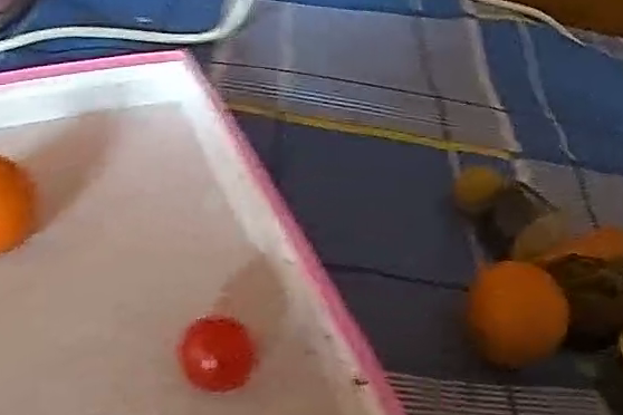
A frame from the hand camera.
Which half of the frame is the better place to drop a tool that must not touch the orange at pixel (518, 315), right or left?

left

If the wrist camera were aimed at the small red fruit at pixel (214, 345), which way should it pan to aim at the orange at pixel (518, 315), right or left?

right

